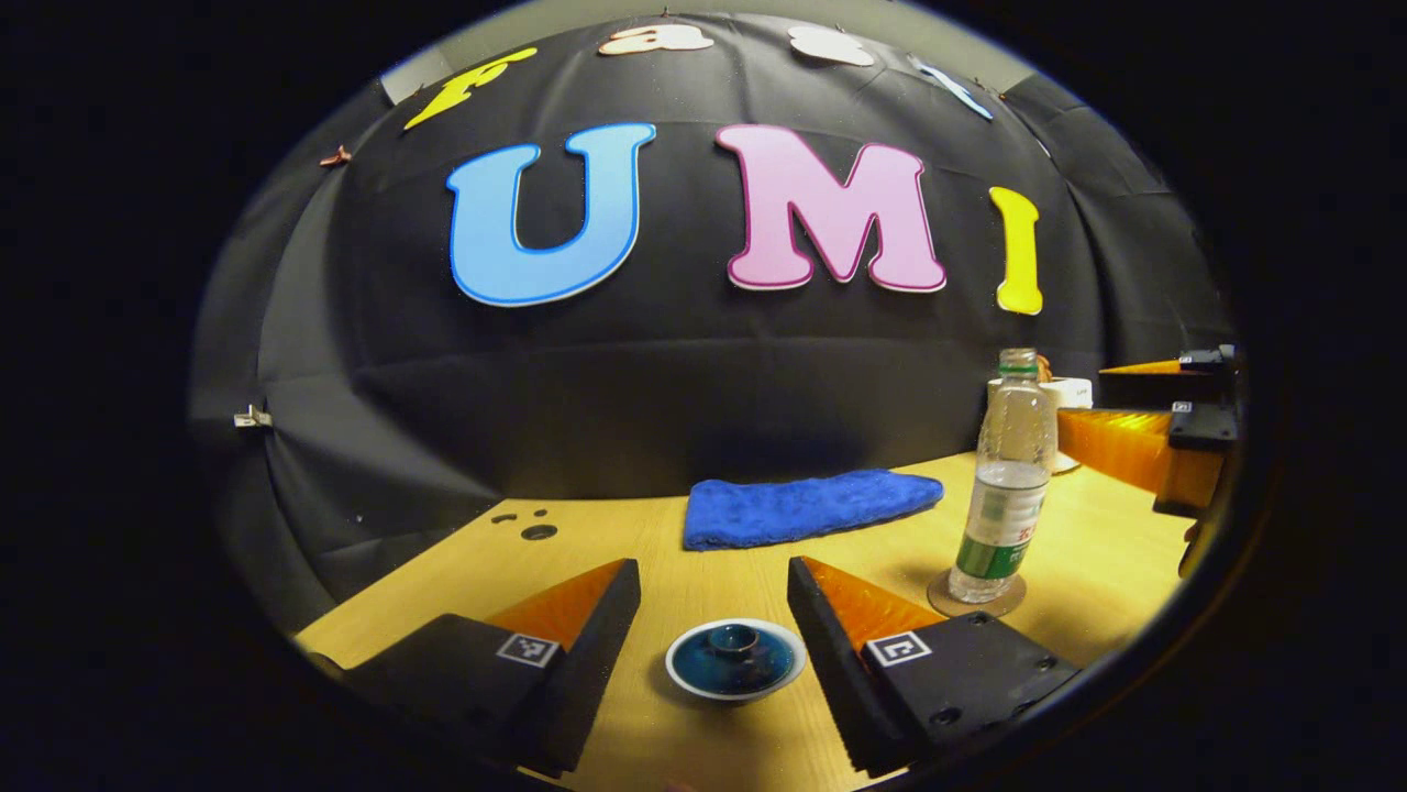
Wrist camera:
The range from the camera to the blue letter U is 14.7 in.
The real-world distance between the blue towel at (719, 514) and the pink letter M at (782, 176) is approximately 20.8 in.
